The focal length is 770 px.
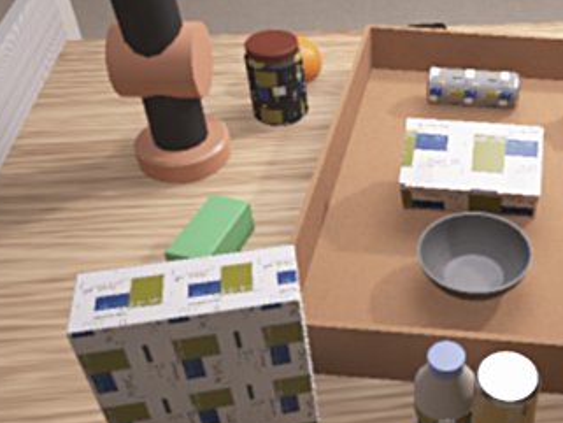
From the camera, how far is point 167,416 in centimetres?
65.9

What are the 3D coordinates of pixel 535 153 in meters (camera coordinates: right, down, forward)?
(0.297, -0.069, 0.872)

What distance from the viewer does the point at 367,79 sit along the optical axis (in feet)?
3.873

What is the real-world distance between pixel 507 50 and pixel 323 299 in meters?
0.530

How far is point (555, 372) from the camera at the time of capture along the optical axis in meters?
0.698

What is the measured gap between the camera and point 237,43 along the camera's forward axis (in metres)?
1.324

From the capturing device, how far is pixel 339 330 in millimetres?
729

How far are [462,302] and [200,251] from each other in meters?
0.289

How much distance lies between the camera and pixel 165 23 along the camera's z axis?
924 mm

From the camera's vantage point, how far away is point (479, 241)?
869 millimetres

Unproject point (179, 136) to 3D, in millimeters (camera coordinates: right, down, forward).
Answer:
(-124, -95, 1025)

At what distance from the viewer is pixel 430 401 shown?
0.624 m

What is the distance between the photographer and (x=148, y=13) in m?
0.906

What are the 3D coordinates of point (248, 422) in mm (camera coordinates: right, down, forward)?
(-26, 179, 674)
